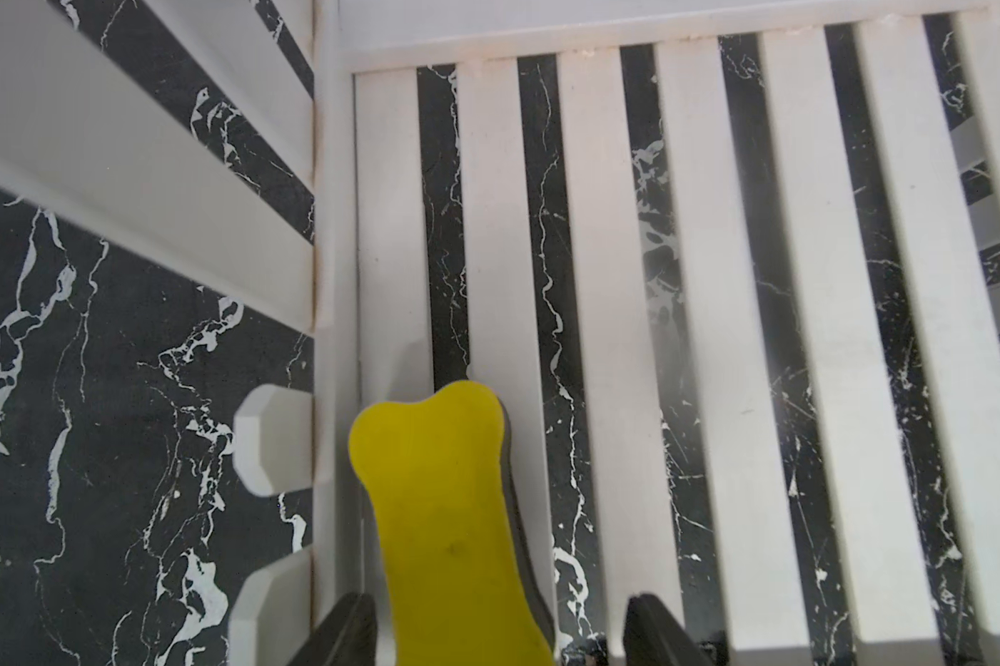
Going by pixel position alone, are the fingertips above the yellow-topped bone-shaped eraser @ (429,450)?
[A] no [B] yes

[A] no

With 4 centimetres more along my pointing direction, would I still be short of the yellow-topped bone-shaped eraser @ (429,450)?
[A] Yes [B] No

[B] No

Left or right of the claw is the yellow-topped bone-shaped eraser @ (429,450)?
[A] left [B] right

[A] left

